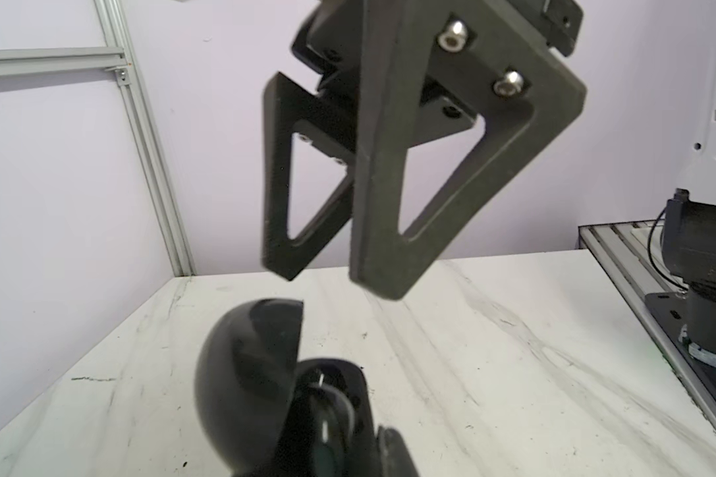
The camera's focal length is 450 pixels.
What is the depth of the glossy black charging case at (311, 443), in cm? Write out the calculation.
Actual size ≈ 2.7 cm
Edges: (234, 476), (372, 418)
Apparent size = √((372 - 234)² + (476 - 418)²) = 150 px
Depth = focal length · actual size / apparent size = 450 · 2.7 / 150 = 8.1 cm
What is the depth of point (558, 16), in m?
0.135
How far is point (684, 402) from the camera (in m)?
0.376
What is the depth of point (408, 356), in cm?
50.4
